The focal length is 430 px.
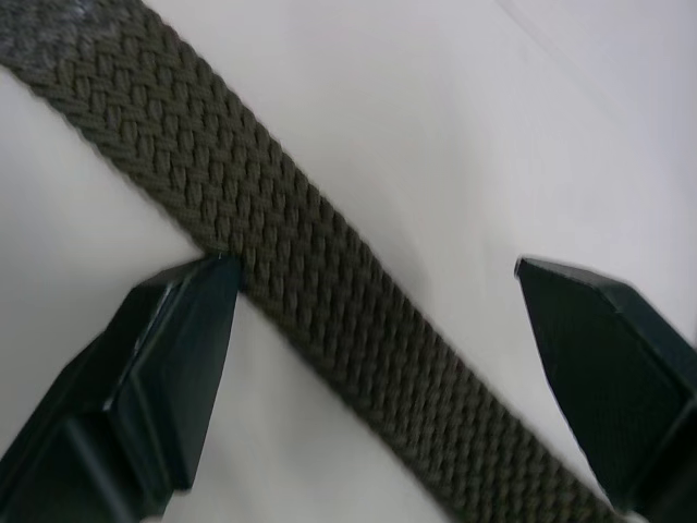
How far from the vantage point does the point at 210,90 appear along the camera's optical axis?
9.0 centimetres

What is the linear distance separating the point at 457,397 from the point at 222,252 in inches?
2.74

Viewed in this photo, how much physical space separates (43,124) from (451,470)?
0.12m

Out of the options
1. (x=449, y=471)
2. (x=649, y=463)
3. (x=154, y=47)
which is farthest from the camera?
(x=449, y=471)

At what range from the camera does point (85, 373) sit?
5.6 cm

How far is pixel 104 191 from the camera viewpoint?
90 millimetres

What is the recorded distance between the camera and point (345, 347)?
4.07 inches

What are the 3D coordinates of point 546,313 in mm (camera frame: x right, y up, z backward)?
(41, -11, -86)

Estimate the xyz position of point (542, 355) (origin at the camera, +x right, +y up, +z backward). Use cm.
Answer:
(4.1, -2.0, -8.7)

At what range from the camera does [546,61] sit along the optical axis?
0.472 ft

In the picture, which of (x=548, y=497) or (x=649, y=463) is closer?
(x=649, y=463)

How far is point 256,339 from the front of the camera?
3.90 inches

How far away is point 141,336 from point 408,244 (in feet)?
0.23

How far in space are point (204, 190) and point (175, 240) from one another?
0.045 ft

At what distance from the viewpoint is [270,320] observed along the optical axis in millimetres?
100

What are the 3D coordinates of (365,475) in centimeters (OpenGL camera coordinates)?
(0.5, -5.3, -10.4)

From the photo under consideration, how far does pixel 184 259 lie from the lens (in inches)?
3.72

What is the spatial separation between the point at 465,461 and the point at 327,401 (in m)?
0.04

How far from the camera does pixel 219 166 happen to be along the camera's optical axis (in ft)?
0.29

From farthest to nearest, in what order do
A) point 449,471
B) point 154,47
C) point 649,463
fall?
point 449,471
point 154,47
point 649,463

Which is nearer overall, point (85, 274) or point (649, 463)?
point (649, 463)

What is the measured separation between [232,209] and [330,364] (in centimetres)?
4.3

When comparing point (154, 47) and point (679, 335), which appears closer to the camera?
point (679, 335)
